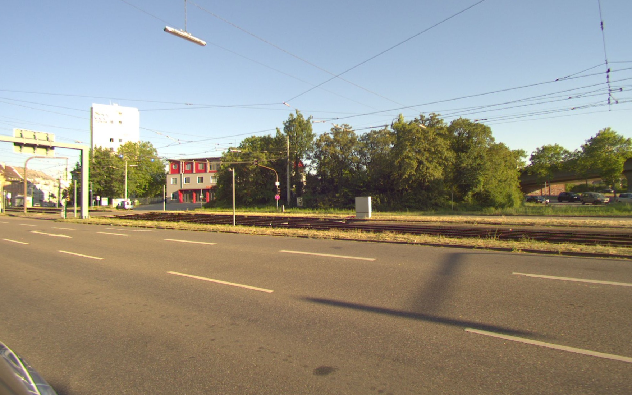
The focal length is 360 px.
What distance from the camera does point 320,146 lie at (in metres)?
48.3

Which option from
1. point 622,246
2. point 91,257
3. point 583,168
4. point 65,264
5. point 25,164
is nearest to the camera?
point 65,264

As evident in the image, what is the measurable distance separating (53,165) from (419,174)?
41.4 meters

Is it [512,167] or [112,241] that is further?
[512,167]

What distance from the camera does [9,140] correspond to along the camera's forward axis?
25.1 metres

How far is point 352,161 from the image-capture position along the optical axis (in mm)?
50807

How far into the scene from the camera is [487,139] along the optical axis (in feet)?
146

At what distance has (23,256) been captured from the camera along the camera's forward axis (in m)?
9.91

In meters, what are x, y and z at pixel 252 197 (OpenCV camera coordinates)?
(-9.90, -0.06, 56.11)

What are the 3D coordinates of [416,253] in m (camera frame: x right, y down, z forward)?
(2.67, 1.44, 9.58)

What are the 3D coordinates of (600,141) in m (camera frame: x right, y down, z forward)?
(54.34, -10.40, 69.46)

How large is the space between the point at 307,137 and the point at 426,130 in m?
20.5

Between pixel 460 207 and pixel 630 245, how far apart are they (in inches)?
1302

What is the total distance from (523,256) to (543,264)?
1.29 meters

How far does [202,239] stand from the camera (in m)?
14.2

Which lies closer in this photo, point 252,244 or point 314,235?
point 252,244

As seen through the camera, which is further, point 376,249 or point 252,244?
point 252,244

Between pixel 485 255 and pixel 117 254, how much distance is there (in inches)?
397

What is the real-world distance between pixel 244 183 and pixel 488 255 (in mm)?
56522

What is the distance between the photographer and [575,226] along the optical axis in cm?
1832

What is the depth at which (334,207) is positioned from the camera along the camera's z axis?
1830 inches

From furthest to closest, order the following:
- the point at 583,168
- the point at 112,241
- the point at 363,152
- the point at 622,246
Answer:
1. the point at 583,168
2. the point at 363,152
3. the point at 112,241
4. the point at 622,246

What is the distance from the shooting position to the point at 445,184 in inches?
1874
